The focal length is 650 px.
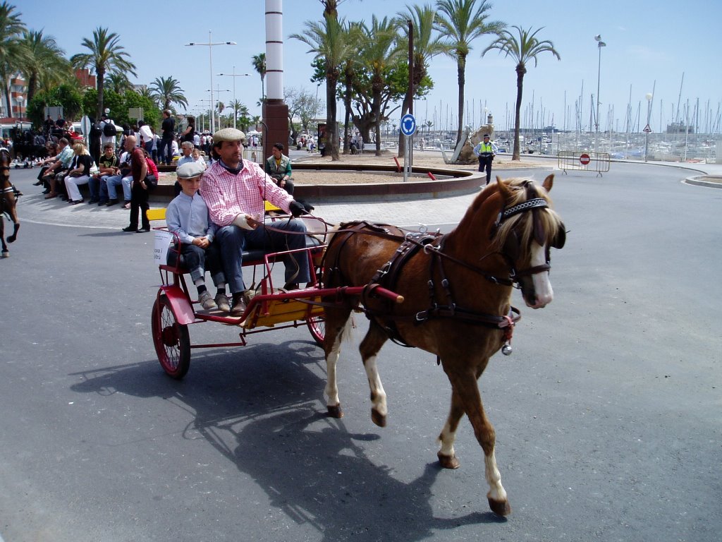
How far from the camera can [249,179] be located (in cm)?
636

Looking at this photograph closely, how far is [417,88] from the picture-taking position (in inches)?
2208

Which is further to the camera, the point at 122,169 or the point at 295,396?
the point at 122,169

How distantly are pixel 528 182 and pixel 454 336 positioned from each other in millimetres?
1030

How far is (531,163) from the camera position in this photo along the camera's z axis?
44.4 m

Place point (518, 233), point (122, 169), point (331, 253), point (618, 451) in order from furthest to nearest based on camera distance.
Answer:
point (122, 169), point (331, 253), point (618, 451), point (518, 233)

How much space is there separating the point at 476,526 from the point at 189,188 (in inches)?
161

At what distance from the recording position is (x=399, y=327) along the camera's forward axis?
4.60 metres

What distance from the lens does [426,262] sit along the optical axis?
4.39 meters

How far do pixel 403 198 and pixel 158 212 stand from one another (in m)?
12.5

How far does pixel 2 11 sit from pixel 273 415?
2234 inches

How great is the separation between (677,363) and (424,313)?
12.4 feet

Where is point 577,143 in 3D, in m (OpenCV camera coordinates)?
(23.25, -13.69, 69.75)

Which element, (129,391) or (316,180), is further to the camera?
(316,180)

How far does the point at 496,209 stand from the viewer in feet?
12.5

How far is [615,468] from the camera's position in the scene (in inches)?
175

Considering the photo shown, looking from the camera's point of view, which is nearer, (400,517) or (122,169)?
(400,517)

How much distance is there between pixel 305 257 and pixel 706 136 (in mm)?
68977

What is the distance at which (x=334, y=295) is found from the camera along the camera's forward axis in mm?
5270

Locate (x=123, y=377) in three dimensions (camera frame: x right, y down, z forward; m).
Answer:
(-2.22, 0.99, 6.07)

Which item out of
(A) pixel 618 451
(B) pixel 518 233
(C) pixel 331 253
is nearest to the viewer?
(B) pixel 518 233

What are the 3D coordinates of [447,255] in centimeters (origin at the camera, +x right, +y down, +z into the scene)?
(55, -10, 413)

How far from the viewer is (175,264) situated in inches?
238
